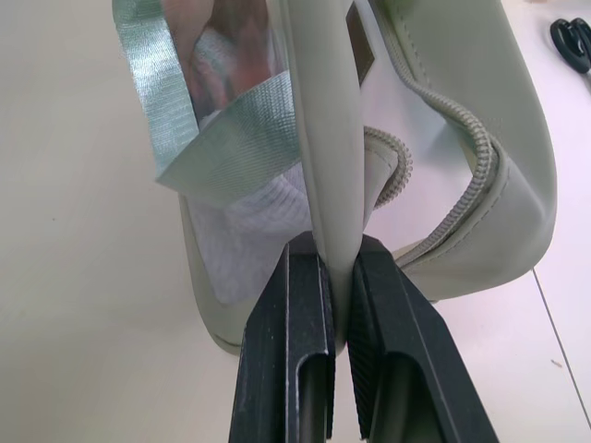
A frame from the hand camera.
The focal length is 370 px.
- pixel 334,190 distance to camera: 0.07 m.
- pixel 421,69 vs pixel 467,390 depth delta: 0.07 m.
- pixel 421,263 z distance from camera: 0.09 m.
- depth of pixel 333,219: 0.07 m.
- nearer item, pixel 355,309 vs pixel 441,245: Pixel 355,309.
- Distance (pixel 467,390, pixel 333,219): 0.04 m.
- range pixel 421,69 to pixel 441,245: 0.07 m.
